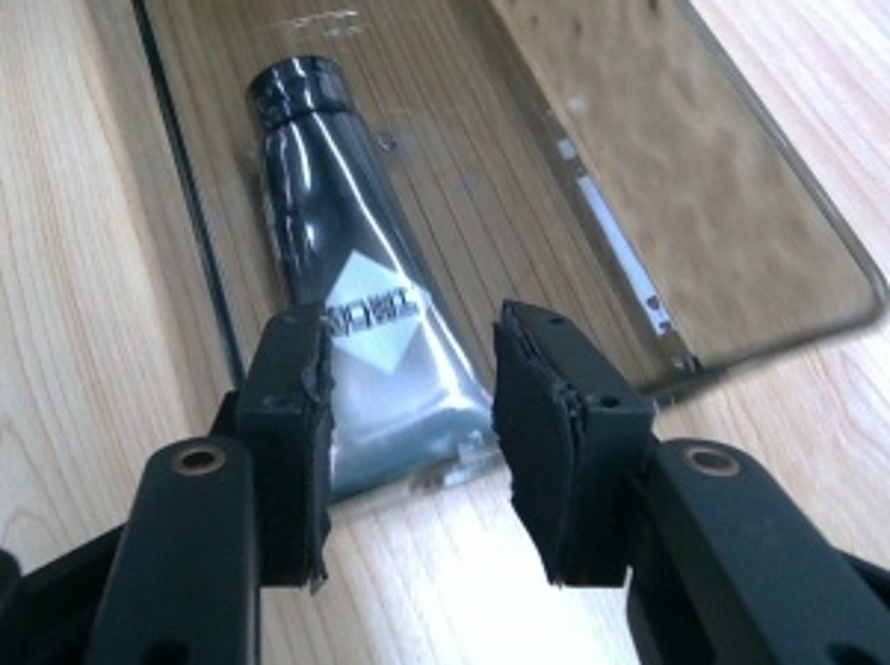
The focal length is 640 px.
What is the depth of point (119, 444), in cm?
20.6
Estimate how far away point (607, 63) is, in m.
0.23
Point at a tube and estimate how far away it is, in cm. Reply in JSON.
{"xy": [409, 400], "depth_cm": 19.4}
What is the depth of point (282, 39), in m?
0.27
